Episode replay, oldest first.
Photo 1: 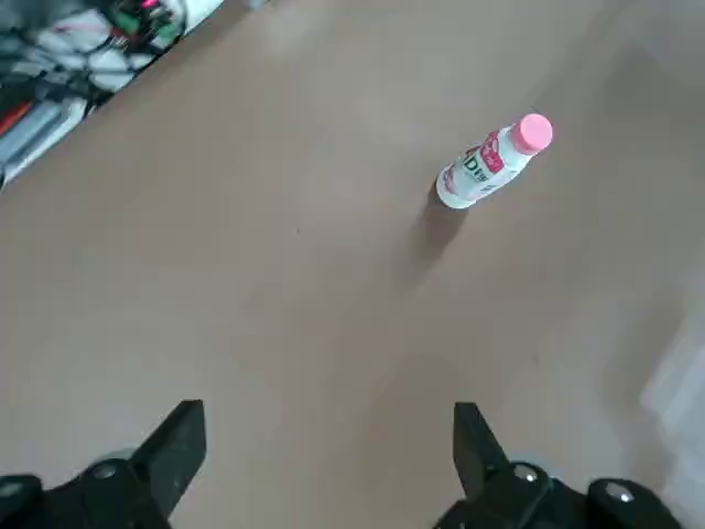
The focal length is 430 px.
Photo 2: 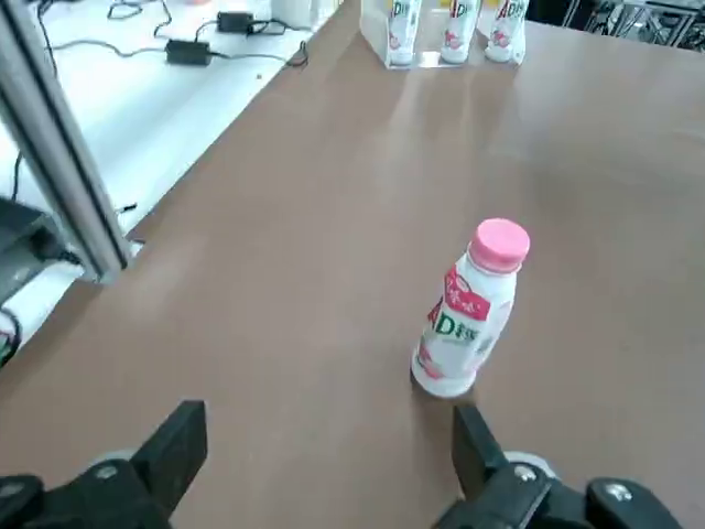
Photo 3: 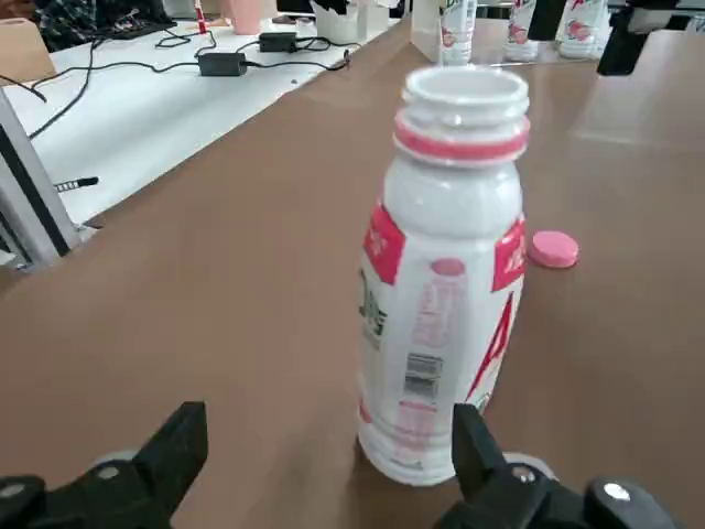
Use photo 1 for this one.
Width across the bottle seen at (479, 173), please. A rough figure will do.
2 inches
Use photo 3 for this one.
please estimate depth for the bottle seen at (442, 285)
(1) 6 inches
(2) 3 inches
1
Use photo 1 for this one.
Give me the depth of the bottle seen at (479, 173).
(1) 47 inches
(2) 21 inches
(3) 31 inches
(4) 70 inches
2
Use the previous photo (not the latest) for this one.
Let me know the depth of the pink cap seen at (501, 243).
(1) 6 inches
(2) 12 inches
2
